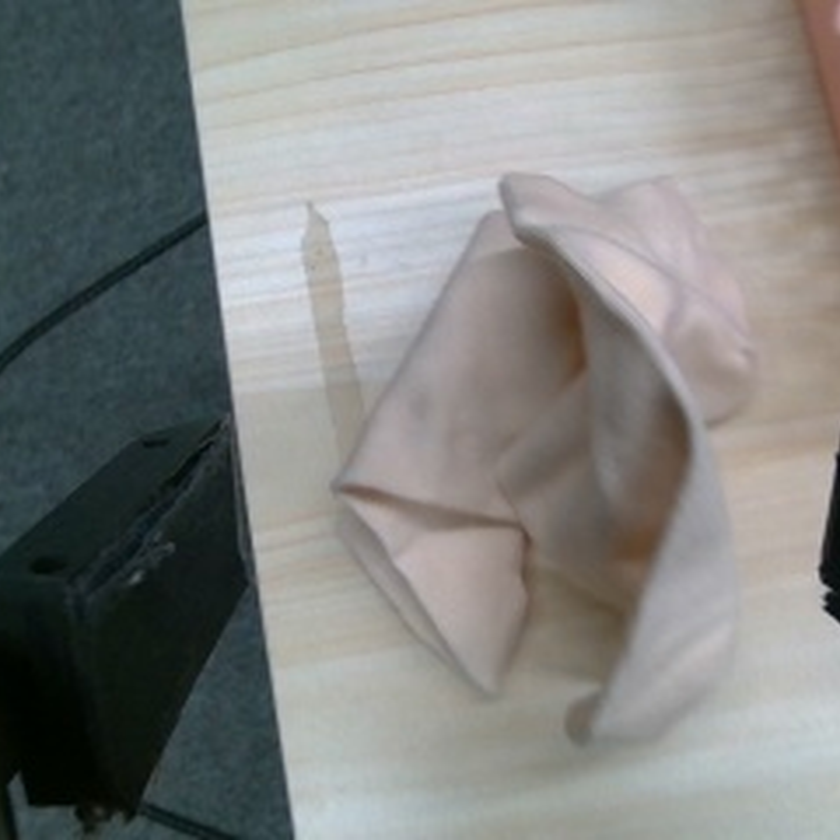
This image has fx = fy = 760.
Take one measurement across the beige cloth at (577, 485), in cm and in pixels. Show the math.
True span ≈ 13.4 cm
Edges: (467, 678), (712, 249)
Span in pixels = √((712 − 467)² + (678 − 249)²) = 494 px
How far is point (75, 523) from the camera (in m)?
0.071
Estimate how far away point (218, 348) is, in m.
0.856
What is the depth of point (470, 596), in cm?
19.6
